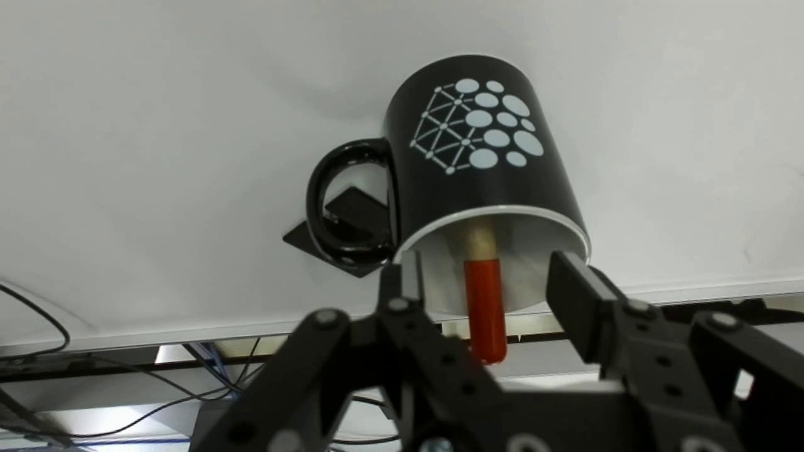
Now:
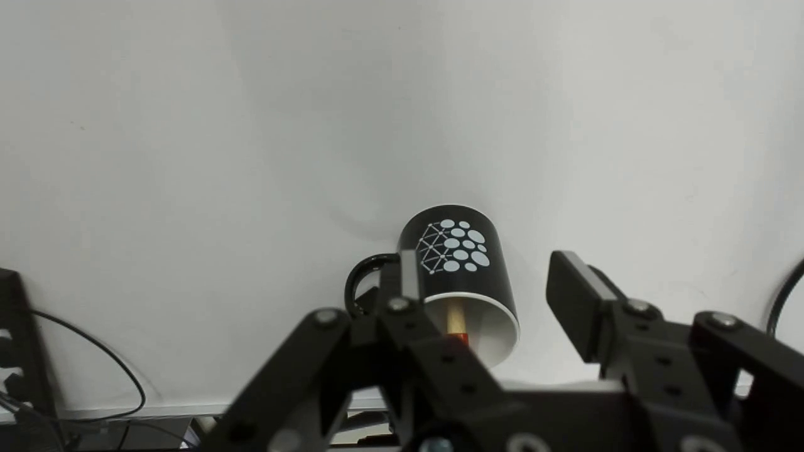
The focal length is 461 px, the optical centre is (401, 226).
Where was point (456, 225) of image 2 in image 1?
[482, 87]
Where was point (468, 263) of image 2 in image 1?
[512, 152]
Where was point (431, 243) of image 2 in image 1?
[443, 121]
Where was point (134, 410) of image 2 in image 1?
[63, 345]
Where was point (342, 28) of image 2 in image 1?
out of view
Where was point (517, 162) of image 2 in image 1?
out of view
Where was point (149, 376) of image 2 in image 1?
[71, 308]
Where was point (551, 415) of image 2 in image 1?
on the gripper
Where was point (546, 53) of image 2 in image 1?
out of view
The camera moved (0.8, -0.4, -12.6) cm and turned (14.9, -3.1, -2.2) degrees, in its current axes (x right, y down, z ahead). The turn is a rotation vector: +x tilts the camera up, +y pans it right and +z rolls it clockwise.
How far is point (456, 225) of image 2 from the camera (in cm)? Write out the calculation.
Match in image 1: (482, 87)
Lens distortion: small
Without the rotation = (482, 87) rotated by (-14.9, 3.1, 2.2) degrees = (507, 214)
Parallax in x = 507 − 456 = 51 px
Pixels from centre = 507 − 401 = 106 px
Depth = (focal length × move right − pixels from centre × move ahead) / parallax = (461 × 0.8 − 106 × (-12.6)) / 51 = (368.8 − (-1335.6)) / 51 = 1704.4 / 51 = 33.4 cm
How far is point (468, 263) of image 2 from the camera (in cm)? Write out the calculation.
Match in image 1: (512, 152)
Lens distortion: small
Without the rotation = (512, 152) rotated by (-14.9, 3.1, 2.2) degrees = (539, 277)
Parallax in x = 539 − 468 = 71 px
Pixels from centre = 539 − 401 = 138 px
Depth = (focal length × move right − pixels from centre × move ahead) / parallax = (461 × 0.8 − 138 × (-12.6)) / 71 = (368.8 − (-1738.8)) / 71 = 2107.6 / 71 = 29.7 cm
